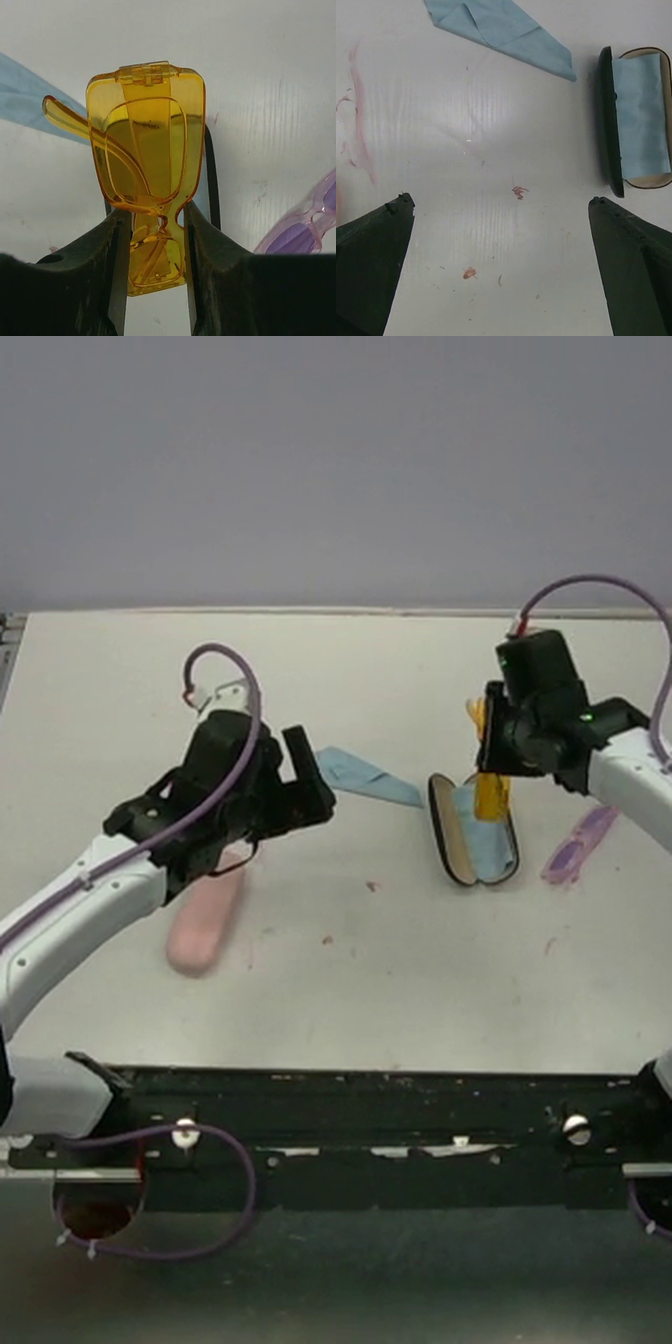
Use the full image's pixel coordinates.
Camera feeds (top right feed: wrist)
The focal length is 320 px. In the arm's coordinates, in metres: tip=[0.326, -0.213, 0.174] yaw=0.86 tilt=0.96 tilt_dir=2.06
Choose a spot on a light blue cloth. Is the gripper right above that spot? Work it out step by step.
Light blue cloth: pixel (489, 19)
Spot straight below the gripper: (431, 185)
Offset right in the picture ≈ 0.050 m
Offset up in the picture ≈ 0.153 m
Picture right, in the arm's axes = (cos(yaw), sin(yaw)) = (cos(0.86), sin(0.86)) = (0.652, 0.758)
Picture up, in the arm's axes = (-sin(yaw), cos(yaw)) = (-0.758, 0.652)
Move = offset right · picture right + offset up · picture up = 0.050 · (0.652, 0.758) + 0.153 · (-0.758, 0.652) = (-0.083, 0.138) m
Goal = tip + move = (0.326, -0.213) + (-0.083, 0.138) = (0.243, -0.075) m
Distance to move = √((-0.083)² + 0.138²) = 0.161 m
Lined up (within 0.02 m)? 0.161 ≥ 0.02, so no
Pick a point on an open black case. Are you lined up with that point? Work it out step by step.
Open black case: pixel (605, 129)
Spot straight below the gripper: (431, 185)
Offset right in the picture ≈ 0.166 m
Offset up in the picture ≈ 0.053 m
Picture right, in the arm's axes = (cos(yaw), sin(yaw)) = (cos(0.86), sin(0.86)) = (0.652, 0.758)
Picture up, in the arm's axes = (-sin(yaw), cos(yaw)) = (-0.758, 0.652)
Move = offset right · picture right + offset up · picture up = 0.166 · (0.652, 0.758) + 0.053 · (-0.758, 0.652) = (0.068, 0.160) m
Goal = tip + move = (0.326, -0.213) + (0.068, 0.160) = (0.394, -0.053) m
Distance to move = √(0.068² + 0.160²) = 0.174 m
Lined up (within 0.02 m)? 0.174 ≥ 0.02, so no
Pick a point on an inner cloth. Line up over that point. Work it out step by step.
Inner cloth: pixel (641, 108)
Spot straight below the gripper: (431, 185)
Offset right in the picture ≈ 0.236 m
Offset up in the picture ≈ 0.083 m
Picture right, in the arm's axes = (cos(yaw), sin(yaw)) = (cos(0.86), sin(0.86)) = (0.652, 0.758)
Picture up, in the arm's axes = (-sin(yaw), cos(yaw)) = (-0.758, 0.652)
Move = offset right · picture right + offset up · picture up = 0.236 · (0.652, 0.758) + 0.083 · (-0.758, 0.652) = (0.091, 0.233) m
Goal = tip + move = (0.326, -0.213) + (0.091, 0.233) = (0.417, 0.020) m
Distance to move = √(0.091² + 0.233²) = 0.250 m
Lined up to begin with (within 0.02 m)? 0.250 ≥ 0.02, so no
